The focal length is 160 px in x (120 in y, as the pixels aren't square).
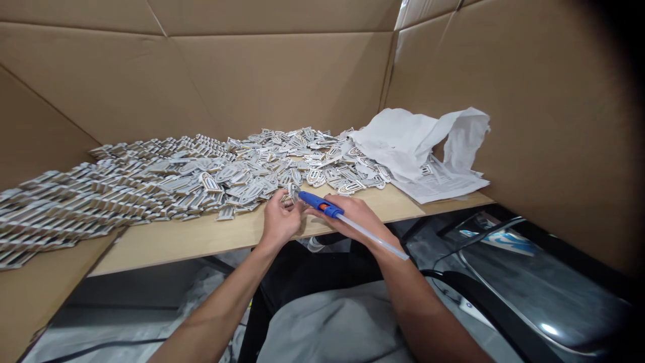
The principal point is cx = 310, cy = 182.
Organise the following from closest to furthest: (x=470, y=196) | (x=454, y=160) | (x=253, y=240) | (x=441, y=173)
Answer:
(x=253, y=240) < (x=470, y=196) < (x=454, y=160) < (x=441, y=173)

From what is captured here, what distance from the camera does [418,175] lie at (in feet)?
1.385

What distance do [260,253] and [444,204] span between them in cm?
41.2

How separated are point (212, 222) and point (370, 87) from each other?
0.871 m

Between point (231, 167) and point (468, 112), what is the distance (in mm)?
583

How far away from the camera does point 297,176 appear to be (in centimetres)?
46.9

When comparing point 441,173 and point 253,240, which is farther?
point 441,173

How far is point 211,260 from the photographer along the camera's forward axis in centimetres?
62.1

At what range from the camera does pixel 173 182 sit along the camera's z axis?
34.9 centimetres

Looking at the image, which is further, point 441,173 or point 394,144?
point 441,173

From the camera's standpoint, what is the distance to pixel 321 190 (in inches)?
17.26

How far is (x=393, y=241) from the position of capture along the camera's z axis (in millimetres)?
250

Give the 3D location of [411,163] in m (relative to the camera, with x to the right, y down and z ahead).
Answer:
(0.251, -0.064, 0.396)

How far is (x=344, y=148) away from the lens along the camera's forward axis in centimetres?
52.2

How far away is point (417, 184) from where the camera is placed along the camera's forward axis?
1.415 ft

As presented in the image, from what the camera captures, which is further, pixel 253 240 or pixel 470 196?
pixel 470 196

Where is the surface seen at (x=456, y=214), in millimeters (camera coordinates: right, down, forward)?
(988, 286, 1084)

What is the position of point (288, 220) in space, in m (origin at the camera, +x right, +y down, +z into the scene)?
(-0.039, 0.087, 0.282)

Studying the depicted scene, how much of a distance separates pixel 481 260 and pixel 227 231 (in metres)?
1.440

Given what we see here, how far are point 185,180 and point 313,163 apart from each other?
340mm

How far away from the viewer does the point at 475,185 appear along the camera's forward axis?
0.380 metres

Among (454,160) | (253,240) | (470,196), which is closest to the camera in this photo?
(253,240)

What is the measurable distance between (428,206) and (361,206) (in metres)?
0.215
